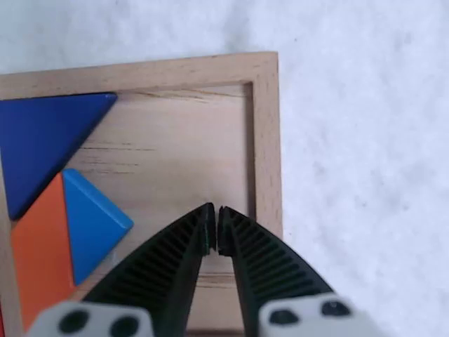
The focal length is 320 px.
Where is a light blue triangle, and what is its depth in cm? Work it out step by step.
Location: (92, 225)
Opposite edges: (68, 227), (131, 221)
Apparent size = √((131 − 68)² + (227 − 221)²) = 63 px
True size ≈ 2.6 cm
Distance = focal length × true size / apparent size = 320 × 2.6 / 63 = 13.2 cm
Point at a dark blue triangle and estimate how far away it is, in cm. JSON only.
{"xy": [49, 140], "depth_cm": 13.1}
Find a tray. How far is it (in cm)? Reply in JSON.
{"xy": [266, 140], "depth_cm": 12.7}
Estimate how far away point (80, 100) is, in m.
0.13
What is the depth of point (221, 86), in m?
0.13
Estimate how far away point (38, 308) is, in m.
0.14
